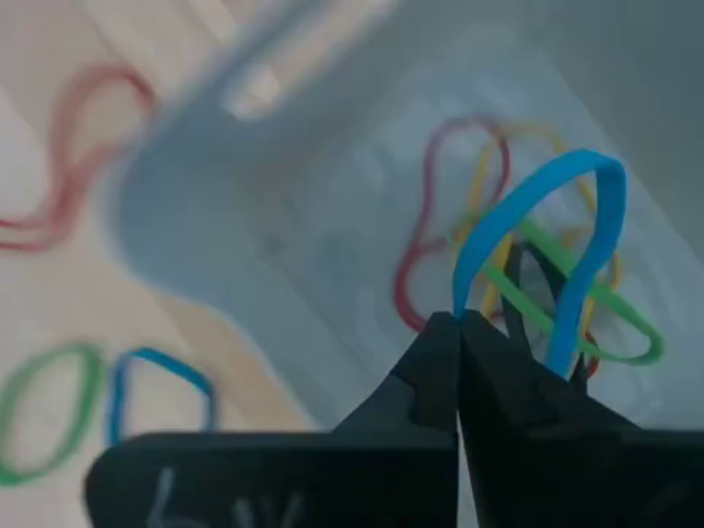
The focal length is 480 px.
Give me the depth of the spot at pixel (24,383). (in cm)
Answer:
roughly 21.6 centimeters
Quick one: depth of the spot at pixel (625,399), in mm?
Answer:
roughly 169 millimeters
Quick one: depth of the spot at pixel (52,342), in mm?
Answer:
roughly 211 millimeters
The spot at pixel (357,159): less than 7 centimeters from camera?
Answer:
no
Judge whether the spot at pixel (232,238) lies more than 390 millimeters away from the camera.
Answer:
no
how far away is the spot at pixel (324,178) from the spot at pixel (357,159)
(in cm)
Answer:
roughly 1.4 centimeters
